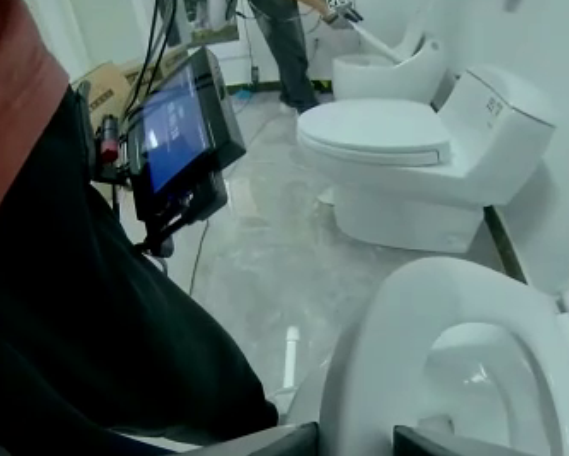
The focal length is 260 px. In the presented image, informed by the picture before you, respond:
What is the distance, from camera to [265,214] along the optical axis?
1129mm

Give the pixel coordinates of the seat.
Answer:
(387, 368)

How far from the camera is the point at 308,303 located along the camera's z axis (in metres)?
0.813

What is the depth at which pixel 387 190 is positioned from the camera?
0.735 m

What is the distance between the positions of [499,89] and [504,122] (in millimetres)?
116

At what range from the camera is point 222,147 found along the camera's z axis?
166mm

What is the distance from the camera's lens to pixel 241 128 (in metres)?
1.713

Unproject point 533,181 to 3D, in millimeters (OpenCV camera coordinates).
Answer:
(836, -230, 659)

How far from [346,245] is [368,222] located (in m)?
0.127

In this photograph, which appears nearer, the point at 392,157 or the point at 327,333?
the point at 392,157

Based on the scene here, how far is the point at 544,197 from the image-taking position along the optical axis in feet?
1.969

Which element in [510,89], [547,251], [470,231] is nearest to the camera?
[510,89]

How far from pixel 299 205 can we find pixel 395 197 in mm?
461

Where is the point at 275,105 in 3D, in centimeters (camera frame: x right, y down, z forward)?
(-8.8, -89.0, 193.3)

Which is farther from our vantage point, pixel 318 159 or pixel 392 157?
pixel 318 159

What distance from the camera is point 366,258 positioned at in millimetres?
901

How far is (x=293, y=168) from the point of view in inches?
52.66

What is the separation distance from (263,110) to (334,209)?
122.0 cm
